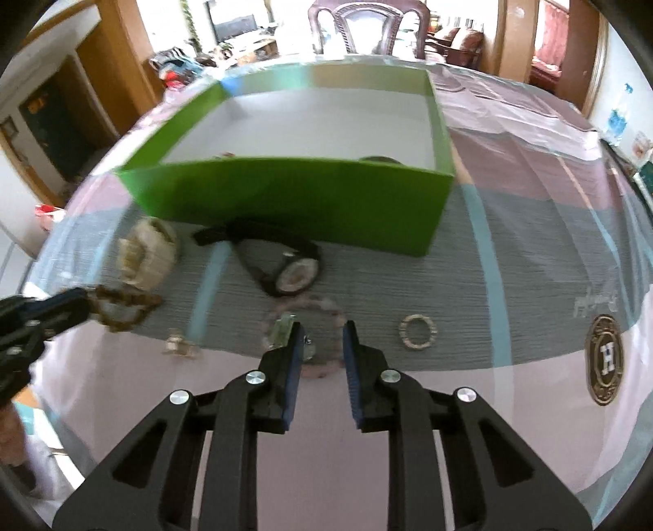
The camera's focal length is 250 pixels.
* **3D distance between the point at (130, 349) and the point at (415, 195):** 23.2cm.
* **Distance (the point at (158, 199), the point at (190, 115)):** 13.6cm.
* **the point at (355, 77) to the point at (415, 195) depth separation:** 10.8cm.
